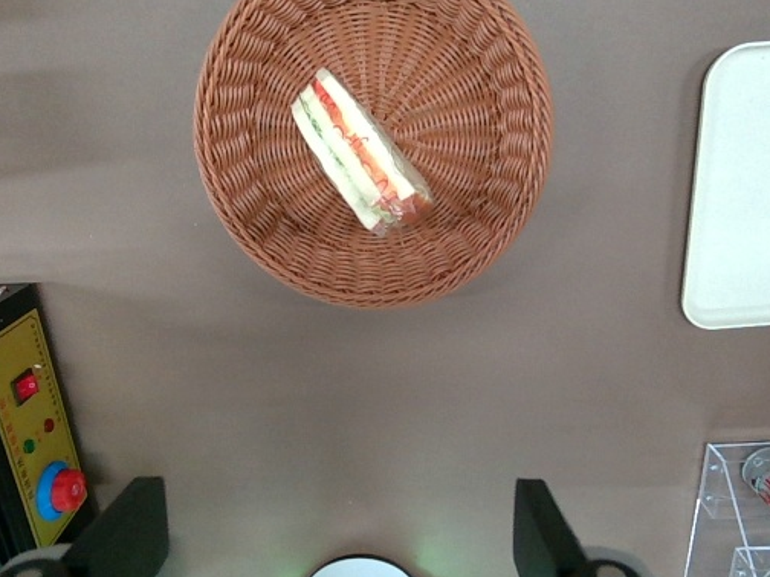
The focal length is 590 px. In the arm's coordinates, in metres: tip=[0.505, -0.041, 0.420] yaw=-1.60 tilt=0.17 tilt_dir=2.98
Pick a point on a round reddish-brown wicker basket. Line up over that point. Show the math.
Round reddish-brown wicker basket: pixel (413, 31)
Spot straight below the gripper: (383, 207)
Gap right in the picture: about 0.028 m
Gap up in the picture: about 0.151 m
Picture right, in the arm's axes = (cos(yaw), sin(yaw)) = (cos(-1.60), sin(-1.60)) = (-0.029, -1.000)
Picture up, in the arm's axes = (-sin(yaw), cos(yaw)) = (1.000, -0.029)
Move = gap right * picture right + gap up * picture up = 0.028 * (-0.029, -1.000) + 0.151 * (1.000, -0.029) = (0.150, -0.032) m
Goal = tip + move = (0.505, -0.041) + (0.150, -0.032) = (0.655, -0.073) m
Distance to move = sqrt(0.150^2 + (-0.032)^2) = 0.153 m
Lined up already (within 0.02 m)? 0.153 >= 0.02, so no
